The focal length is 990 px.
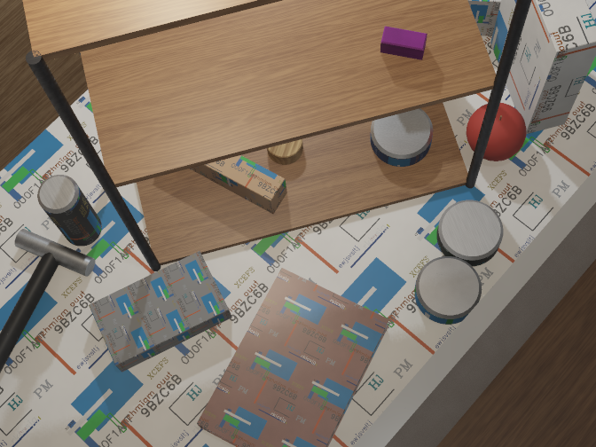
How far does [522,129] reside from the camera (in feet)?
4.368

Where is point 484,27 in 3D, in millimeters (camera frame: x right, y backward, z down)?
(268, -1432, -281)

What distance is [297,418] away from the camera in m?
1.237

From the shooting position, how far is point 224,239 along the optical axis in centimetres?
135.1

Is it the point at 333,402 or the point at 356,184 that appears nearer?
the point at 333,402

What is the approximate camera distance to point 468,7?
114.0 cm

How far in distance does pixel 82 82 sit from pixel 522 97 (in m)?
1.089

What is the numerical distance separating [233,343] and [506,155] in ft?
1.453

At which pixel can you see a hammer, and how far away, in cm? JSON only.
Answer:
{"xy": [18, 320], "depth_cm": 130.9}

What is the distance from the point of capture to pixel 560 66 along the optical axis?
122.3 cm

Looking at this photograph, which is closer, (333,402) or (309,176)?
(333,402)

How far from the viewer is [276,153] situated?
1362 mm

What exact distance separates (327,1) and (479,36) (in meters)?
0.179

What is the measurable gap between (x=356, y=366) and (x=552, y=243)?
1.391 ft

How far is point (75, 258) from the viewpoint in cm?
133.3

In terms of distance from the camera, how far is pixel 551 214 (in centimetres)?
135.1

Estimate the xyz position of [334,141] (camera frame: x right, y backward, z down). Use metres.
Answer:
(0.052, -1.394, -0.115)

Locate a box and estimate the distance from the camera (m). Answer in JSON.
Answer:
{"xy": [160, 311], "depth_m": 1.288}

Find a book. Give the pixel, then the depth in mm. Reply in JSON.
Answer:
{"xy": [294, 368], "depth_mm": 1259}

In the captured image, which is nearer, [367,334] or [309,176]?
[367,334]

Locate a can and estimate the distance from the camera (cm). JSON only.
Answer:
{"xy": [69, 209], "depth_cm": 124.8}
